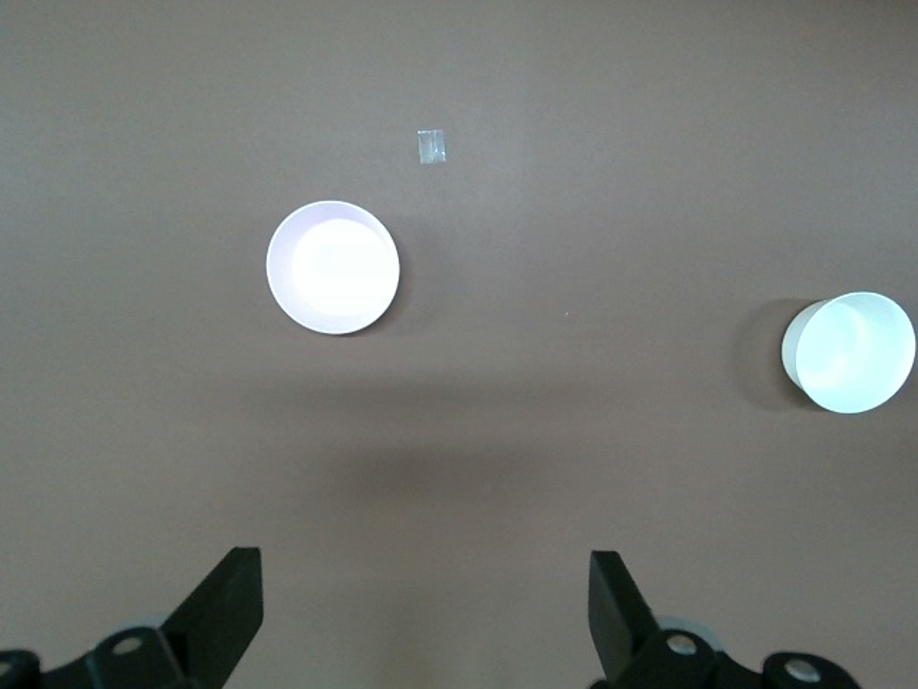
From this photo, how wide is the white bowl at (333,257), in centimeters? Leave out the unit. 12.3
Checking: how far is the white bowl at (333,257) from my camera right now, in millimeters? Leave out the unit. 542
